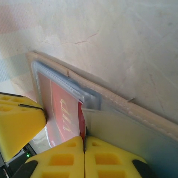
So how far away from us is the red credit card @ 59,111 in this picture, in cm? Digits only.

10.7

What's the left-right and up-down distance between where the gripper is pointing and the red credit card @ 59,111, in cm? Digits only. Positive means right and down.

[-1.8, -1.1]

